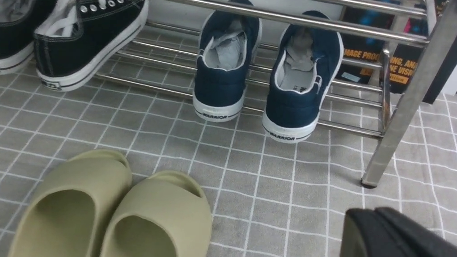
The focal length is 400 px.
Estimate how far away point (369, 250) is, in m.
0.088
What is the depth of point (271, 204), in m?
0.542
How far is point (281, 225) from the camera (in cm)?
52.1
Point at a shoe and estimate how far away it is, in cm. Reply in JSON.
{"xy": [230, 36], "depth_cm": 58.2}
